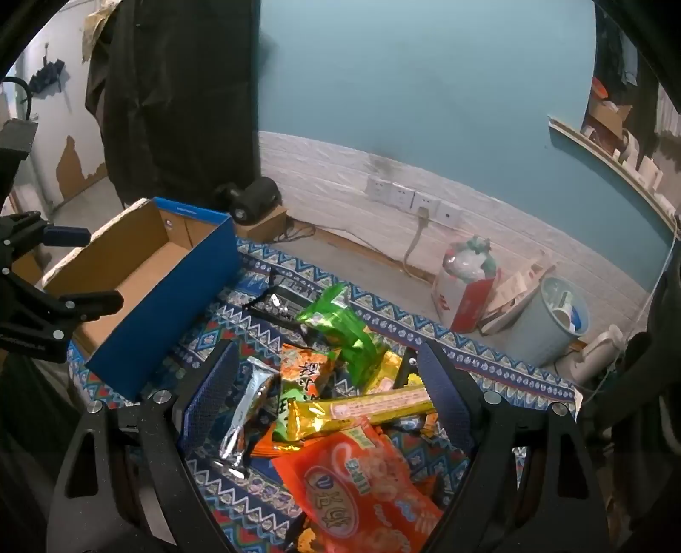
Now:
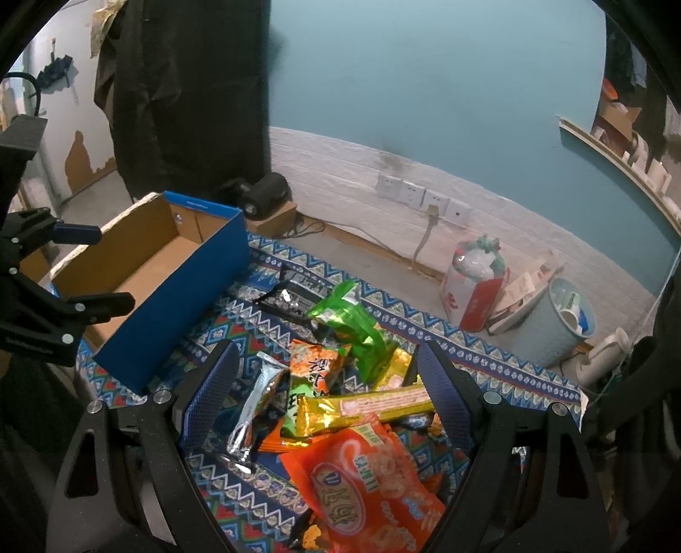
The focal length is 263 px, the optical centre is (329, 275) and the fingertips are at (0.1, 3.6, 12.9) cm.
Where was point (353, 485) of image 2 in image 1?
[346, 489]
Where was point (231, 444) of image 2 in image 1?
[224, 449]
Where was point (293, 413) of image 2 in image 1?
[284, 418]
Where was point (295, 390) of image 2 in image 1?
[285, 394]
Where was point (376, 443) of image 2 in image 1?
[368, 446]
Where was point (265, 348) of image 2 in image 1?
[255, 353]
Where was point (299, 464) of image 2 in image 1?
[291, 468]
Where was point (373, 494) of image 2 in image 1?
[366, 497]
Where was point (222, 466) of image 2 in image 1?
[215, 471]
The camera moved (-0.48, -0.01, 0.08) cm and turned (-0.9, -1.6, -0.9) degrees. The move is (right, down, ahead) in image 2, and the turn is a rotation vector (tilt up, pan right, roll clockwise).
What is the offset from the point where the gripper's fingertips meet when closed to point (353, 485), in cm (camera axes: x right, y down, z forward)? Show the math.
In image 1: (346, 489)
Lens distortion: too large to triangulate
Depth ≈ 16.2 cm
Right of the camera ≈ 2.0 cm
Down from the camera ≈ 17.1 cm
From the fingertips = (right, down, depth) − fingertips = (2.0, 17.1, 16.2) − (0.1, 3.6, 12.9) = (1.9, 13.5, 3.3) cm
Between the fingers? no
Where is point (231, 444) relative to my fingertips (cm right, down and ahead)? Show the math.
In image 1: (224, 449)
Lens distortion: too large to triangulate
Depth ≈ 23.6 cm
Right of the camera ≈ -11.0 cm
Down from the camera ≈ 19.1 cm
From the fingertips = (right, down, depth) − fingertips = (-11.0, 19.1, 23.6) − (0.1, 3.6, 12.9) = (-11.1, 15.5, 10.7) cm
Between the fingers? no
